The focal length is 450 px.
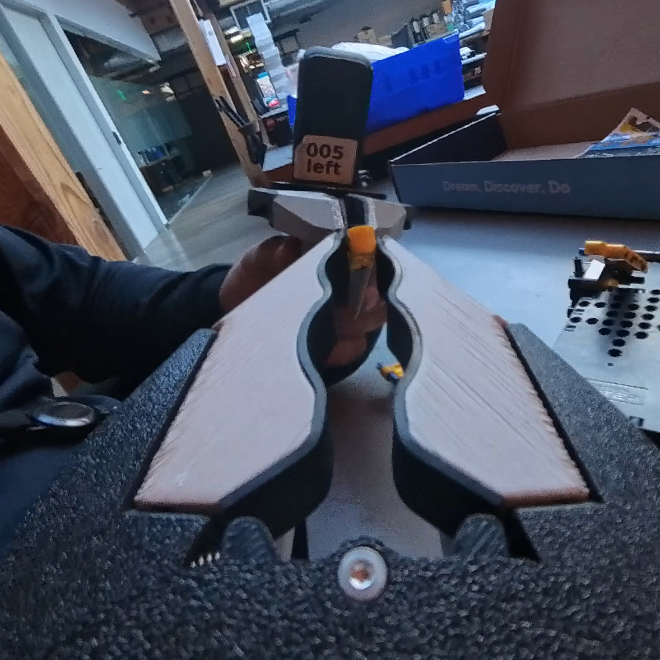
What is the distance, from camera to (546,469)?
68 mm

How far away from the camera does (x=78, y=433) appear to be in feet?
0.849

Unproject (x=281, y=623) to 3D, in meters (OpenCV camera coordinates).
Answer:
(-0.005, 0.030, 0.052)

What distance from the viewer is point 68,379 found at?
0.659 m

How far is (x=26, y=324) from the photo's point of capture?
1.234ft

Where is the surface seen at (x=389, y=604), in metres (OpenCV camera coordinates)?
(0.007, 0.030, 0.053)

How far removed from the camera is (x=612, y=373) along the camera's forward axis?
0.196 metres

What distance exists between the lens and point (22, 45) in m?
3.682

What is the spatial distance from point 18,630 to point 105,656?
0.014 metres

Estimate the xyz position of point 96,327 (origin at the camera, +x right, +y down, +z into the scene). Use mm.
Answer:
(-190, -8, 395)

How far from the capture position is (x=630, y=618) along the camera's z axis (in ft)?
0.162

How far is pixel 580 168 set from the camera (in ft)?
1.143

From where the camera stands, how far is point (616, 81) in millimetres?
484
